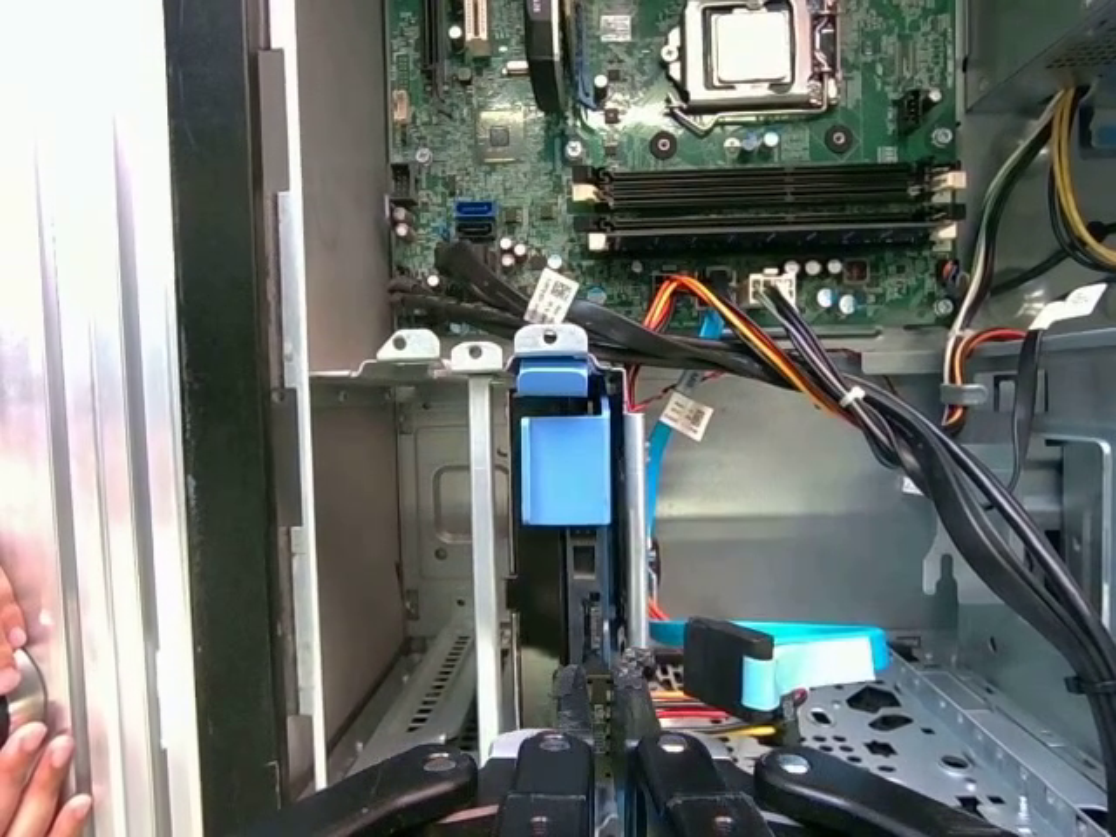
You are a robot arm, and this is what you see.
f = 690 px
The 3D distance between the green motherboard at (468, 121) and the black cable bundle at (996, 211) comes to 229 millimetres.
